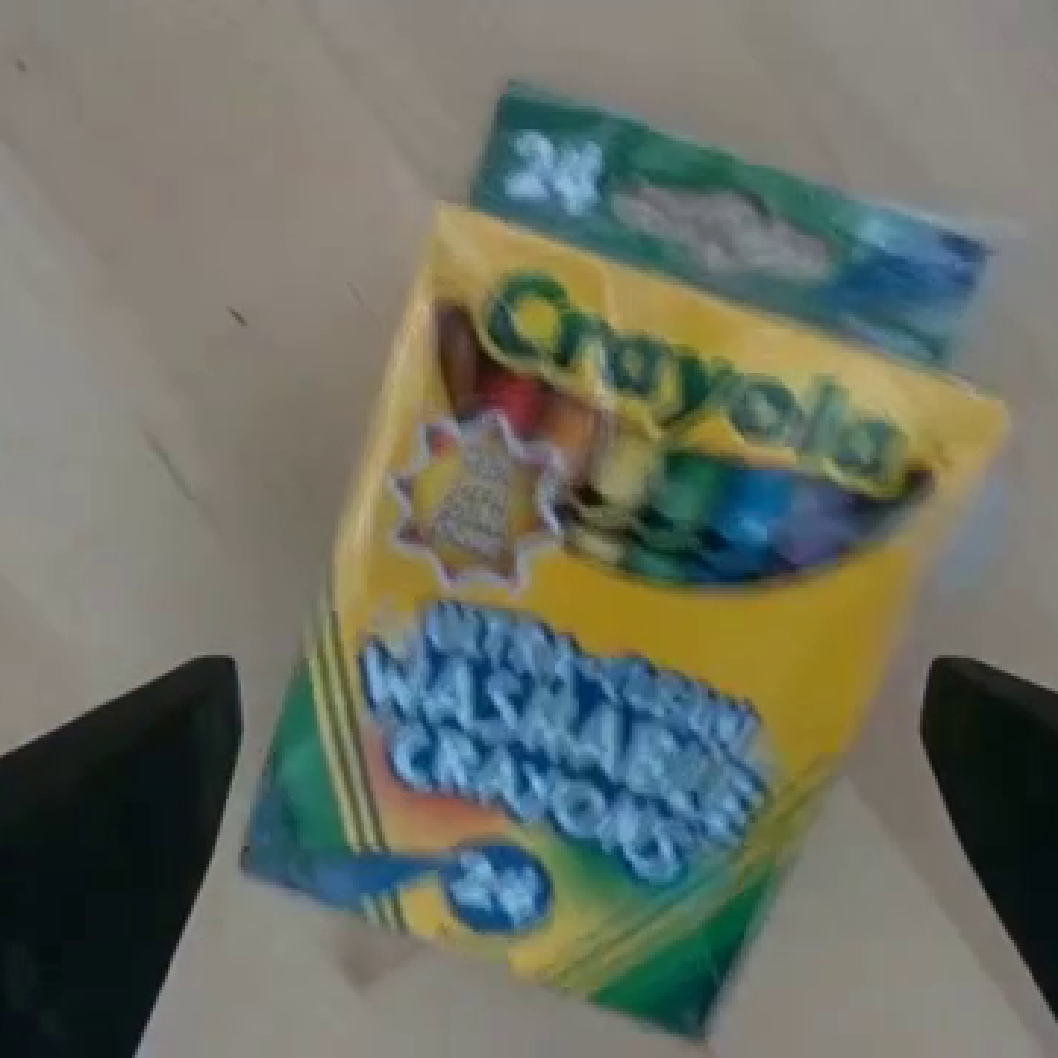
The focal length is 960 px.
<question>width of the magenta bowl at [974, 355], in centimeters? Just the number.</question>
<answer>No magenta bowl in this image.</answer>
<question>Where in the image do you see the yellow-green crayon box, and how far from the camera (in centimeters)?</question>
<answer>[630, 589], 11.7 centimetres</answer>
